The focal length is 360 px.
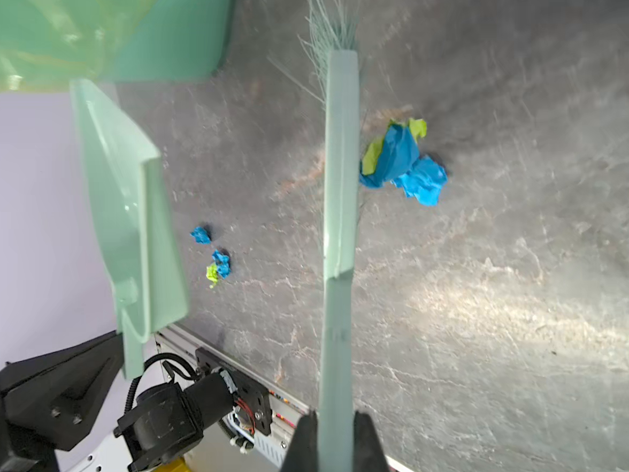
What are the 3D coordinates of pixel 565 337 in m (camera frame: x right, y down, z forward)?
(0.152, 0.057, 0.212)

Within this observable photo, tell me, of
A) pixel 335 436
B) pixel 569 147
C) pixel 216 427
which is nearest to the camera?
pixel 335 436

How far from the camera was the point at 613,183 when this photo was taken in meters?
0.179

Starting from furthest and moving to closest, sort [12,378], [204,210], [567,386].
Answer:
[204,210] → [12,378] → [567,386]

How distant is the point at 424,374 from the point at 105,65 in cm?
37.0

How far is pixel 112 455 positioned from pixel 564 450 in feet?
1.625

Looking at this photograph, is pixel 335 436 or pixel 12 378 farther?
pixel 12 378

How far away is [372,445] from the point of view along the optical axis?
0.263 ft

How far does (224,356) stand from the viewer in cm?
58.0

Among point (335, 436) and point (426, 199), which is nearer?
point (335, 436)

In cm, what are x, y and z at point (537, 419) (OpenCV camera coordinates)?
(15.0, 11.5, 23.6)

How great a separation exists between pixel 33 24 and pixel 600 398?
1.435 ft

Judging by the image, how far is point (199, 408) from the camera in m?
0.513

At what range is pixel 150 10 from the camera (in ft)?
1.019

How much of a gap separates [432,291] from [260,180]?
22.0 cm

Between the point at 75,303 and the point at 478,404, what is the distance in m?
0.734

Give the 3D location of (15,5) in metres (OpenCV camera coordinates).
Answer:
(-0.201, -0.145, 0.249)

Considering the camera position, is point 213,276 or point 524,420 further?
point 213,276

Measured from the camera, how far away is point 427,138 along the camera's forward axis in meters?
0.247

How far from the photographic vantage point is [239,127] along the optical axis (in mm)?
406

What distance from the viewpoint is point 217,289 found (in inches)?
21.39

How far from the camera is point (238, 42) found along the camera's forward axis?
1.225 feet

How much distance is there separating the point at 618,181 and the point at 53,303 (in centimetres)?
83.3
